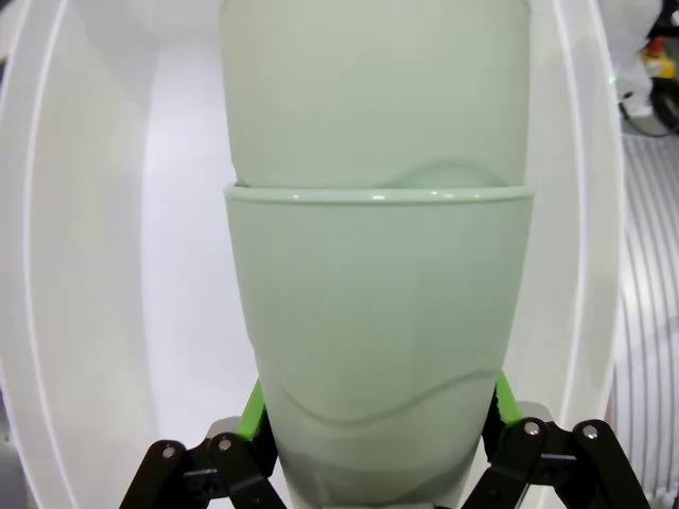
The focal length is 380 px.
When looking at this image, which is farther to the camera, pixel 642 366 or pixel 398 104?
pixel 642 366

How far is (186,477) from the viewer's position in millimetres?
84

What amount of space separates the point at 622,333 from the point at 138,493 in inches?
22.34

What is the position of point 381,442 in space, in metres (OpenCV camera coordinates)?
(0.010, 0.042, 0.083)

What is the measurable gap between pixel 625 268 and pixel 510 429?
518 mm

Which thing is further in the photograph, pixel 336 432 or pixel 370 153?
pixel 336 432

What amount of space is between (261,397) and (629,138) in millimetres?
726

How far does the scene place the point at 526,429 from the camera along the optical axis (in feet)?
0.29

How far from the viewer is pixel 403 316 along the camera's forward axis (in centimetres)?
6.7

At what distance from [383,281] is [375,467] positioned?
53mm

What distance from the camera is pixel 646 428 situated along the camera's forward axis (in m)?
0.38

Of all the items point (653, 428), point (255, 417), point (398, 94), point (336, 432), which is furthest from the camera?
point (653, 428)

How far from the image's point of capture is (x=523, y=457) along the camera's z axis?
7.9 cm

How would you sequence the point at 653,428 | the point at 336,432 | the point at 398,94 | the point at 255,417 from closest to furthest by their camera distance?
the point at 398,94, the point at 336,432, the point at 255,417, the point at 653,428

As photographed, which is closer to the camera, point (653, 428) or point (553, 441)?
point (553, 441)

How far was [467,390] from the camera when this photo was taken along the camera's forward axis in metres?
0.08

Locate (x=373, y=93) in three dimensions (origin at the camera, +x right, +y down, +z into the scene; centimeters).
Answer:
(0.5, -2.5, 5.5)

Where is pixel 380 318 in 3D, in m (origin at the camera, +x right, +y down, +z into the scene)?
(0.007, 0.010, 0.068)

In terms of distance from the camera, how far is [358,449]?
8.4cm

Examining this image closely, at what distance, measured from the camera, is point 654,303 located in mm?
435

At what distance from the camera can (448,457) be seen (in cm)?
9.2

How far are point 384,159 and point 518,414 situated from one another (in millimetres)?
85

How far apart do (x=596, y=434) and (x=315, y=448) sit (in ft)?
0.25
